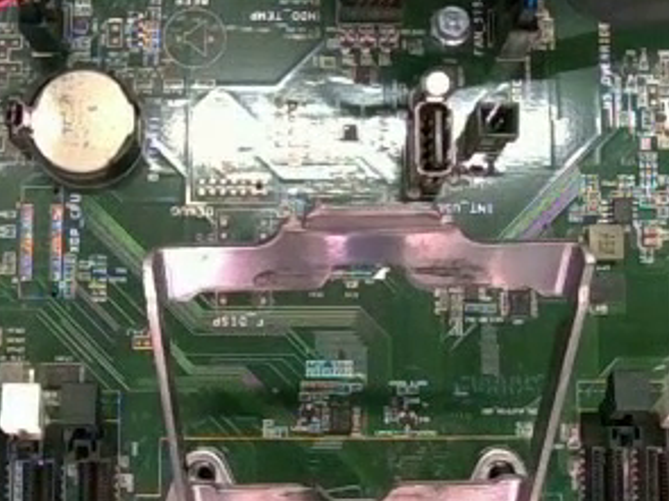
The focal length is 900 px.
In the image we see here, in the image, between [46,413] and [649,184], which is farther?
[649,184]

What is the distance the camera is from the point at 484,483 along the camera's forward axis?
16.1 centimetres

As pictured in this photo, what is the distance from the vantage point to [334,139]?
178mm

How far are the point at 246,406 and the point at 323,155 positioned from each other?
5.1 cm

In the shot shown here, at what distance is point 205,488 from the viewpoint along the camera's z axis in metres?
0.16

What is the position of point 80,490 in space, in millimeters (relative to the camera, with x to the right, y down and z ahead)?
(-46, 44, 159)

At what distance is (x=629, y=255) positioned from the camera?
17.7cm

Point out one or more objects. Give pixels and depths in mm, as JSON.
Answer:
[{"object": "cpu cover", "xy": [363, 259], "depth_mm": 121}]

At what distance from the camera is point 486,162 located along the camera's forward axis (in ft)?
0.59

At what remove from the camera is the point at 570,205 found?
0.18m

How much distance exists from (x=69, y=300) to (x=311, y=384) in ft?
0.16

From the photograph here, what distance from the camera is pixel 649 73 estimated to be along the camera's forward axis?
185mm

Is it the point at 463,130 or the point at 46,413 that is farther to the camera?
the point at 463,130

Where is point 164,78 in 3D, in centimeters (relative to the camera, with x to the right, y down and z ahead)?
(-3.3, -3.3, 17.9)

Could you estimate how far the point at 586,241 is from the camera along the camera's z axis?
0.18 metres

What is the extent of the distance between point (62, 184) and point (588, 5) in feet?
0.34

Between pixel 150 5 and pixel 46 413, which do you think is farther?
pixel 150 5

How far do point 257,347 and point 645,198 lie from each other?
8.1 centimetres
